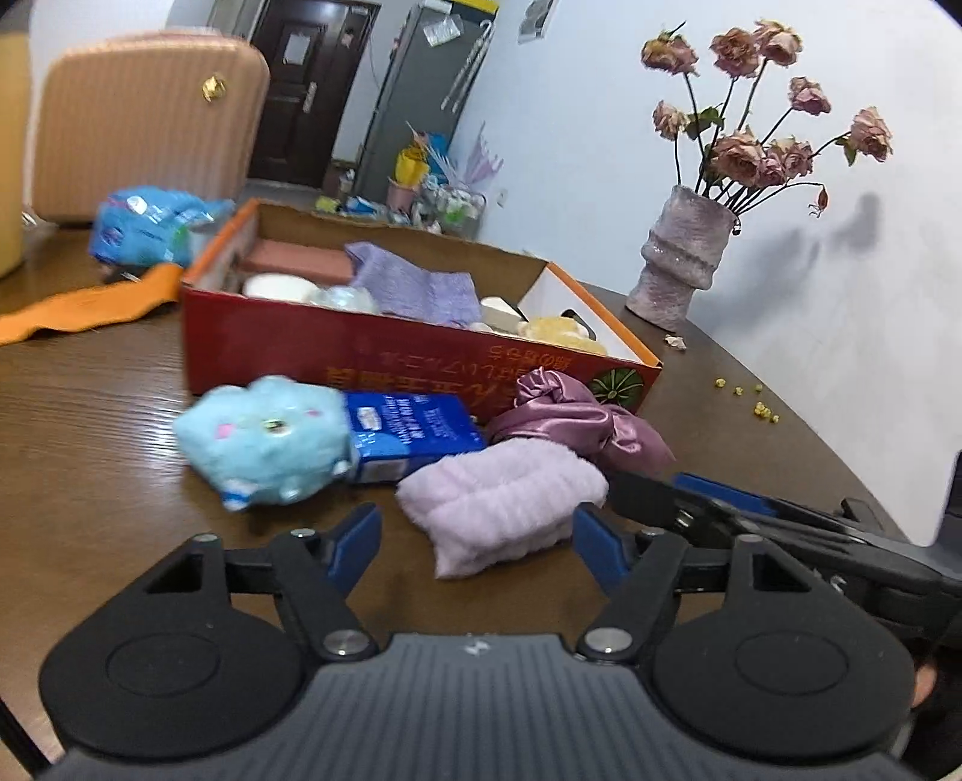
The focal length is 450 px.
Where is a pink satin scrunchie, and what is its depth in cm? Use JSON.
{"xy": [556, 408], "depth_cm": 25.7}
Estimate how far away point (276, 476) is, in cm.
17.2
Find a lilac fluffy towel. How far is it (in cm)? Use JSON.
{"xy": [502, 503], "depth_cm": 19.7}
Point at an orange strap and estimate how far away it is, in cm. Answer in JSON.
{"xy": [118, 307], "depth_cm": 25.7}
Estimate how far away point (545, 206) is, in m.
1.513
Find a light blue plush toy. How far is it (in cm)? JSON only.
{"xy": [272, 440], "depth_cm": 17.6}
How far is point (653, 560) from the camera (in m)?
0.085
